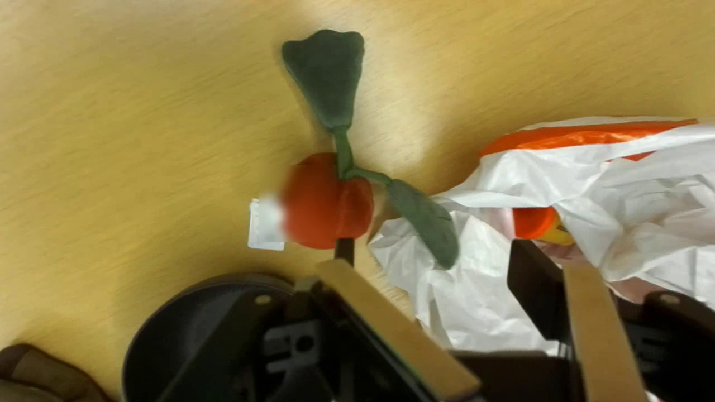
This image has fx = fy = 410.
- camera distance: pixel (354, 365) less than pixel (25, 261)?
- Yes.
- Pixel (605, 98) — depth, in cm?
- 39.4 cm.
- depth of pixel (566, 114)
Answer in cm.
- 39.2 cm.
- does pixel (413, 78) exceed 19 cm in distance from the camera
- Yes.
- How far is pixel (413, 78) away from pixel (605, 98), in cm?
- 19.1 cm.
- Compute the depth of pixel (193, 56) in camera coordinates. Answer in cm.
- 33.0 cm.
- What's the camera depth reading for pixel (6, 126), in cm?
- 32.3 cm.
- how far away is pixel (25, 261) from pixel (6, 126)
Answer in cm.
- 11.4 cm.
